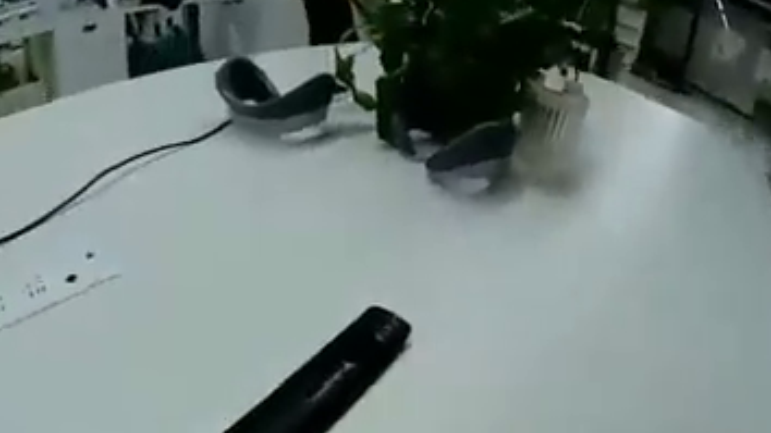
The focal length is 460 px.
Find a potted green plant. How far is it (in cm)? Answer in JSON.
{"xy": [462, 38], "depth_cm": 47.4}
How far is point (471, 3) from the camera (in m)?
0.458
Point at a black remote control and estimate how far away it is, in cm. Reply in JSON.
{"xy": [299, 412], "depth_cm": 25.4}
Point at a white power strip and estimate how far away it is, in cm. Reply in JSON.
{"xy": [81, 270], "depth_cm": 36.4}
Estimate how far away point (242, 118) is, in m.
0.596
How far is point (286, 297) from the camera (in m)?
0.353
